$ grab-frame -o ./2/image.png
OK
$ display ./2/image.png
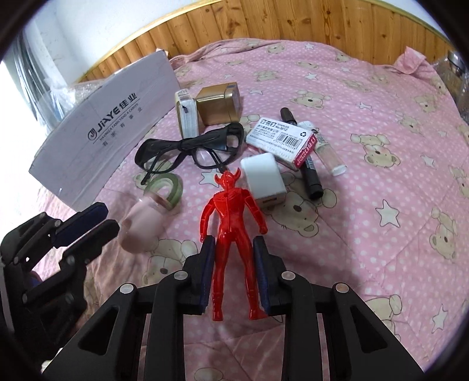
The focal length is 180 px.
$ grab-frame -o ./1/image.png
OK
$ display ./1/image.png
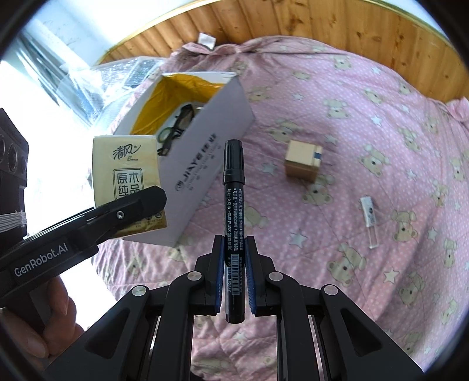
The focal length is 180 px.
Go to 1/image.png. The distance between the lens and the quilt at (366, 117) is 10.5 inches.
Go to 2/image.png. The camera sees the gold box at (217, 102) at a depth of 8.3 inches.
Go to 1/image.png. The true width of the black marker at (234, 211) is 0.5 inches.
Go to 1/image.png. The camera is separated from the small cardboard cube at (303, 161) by 9.6 inches.
